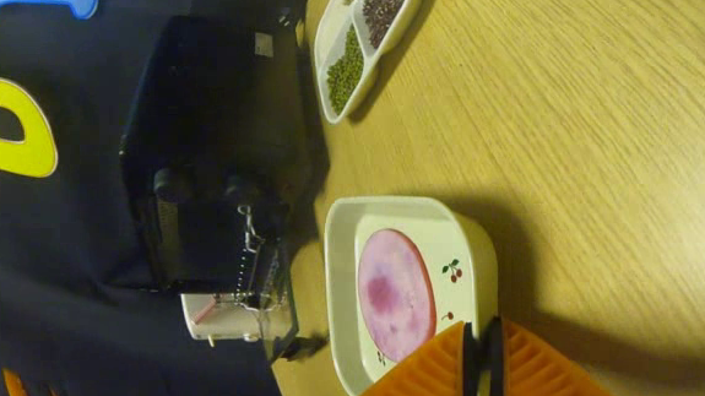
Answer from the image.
Q1. How much further from the lens than the spot at (677, 75) is the spot at (146, 234)? I need it in centimetres. Digits only.
A1. 31.3

Q2. From the camera, how far is the spot at (174, 186)? I need it in centimetres. Digits only.
A2. 30.7

Q3. Checking: how far is the spot at (424, 201) from my camera right now? I need it in centimetres. Digits only.
A3. 15.4

Q4. the spot at (472, 33) or the spot at (282, 72) nearer to camera
A4. spot at (472, 33)

Q5. What depth would a depth sensor at the camera report for the spot at (526, 124)? I need it in centimetres. Digits only.
A5. 13.8

